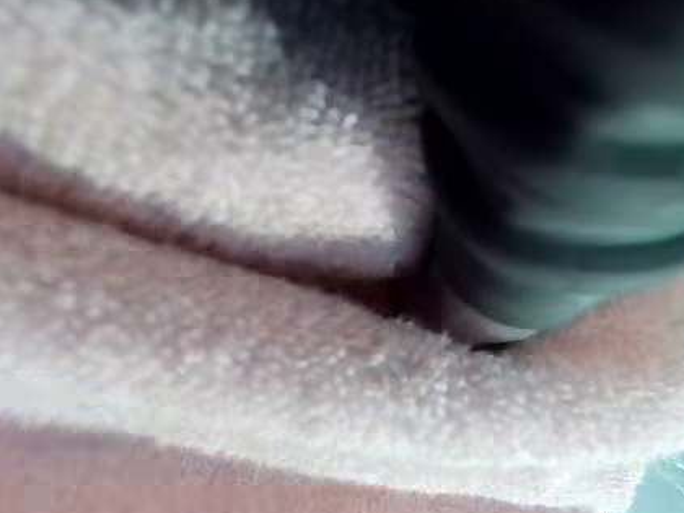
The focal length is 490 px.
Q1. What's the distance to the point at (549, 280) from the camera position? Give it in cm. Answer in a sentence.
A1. In this image, the depth of the point at (549, 280) is roughly 6.9 cm.

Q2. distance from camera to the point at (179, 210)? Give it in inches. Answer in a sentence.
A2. Along the camera's viewing axis, the point at (179, 210) is 3.2 in out.

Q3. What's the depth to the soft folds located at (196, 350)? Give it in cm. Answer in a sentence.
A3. Measured from the camera, the soft folds located at (196, 350) is 8.0 cm away.

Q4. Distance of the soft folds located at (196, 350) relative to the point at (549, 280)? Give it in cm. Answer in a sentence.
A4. The actual distance between the point at (549, 280) and the soft folds located at (196, 350) is close to 5.5 cm.

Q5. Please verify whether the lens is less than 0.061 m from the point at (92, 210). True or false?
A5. false

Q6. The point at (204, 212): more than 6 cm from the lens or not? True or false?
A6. true

